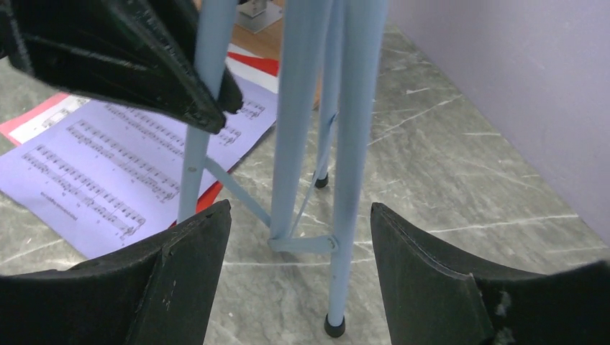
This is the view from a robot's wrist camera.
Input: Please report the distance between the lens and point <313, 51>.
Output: 12.7 cm
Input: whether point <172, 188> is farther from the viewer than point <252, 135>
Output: no
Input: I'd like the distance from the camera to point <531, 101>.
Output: 43.9 cm
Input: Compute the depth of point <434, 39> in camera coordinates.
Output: 56.1 cm
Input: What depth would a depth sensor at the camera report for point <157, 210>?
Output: 33.4 cm
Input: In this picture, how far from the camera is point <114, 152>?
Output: 36.9 cm
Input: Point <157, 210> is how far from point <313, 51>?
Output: 28.0 cm
